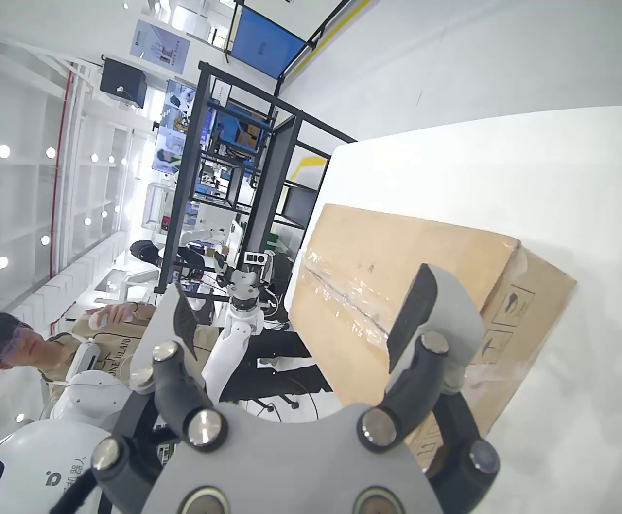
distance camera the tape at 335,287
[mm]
355
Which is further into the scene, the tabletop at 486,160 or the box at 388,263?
tabletop
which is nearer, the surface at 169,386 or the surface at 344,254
surface at 169,386
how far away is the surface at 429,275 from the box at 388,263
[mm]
186
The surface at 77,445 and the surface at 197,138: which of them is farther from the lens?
surface at 197,138
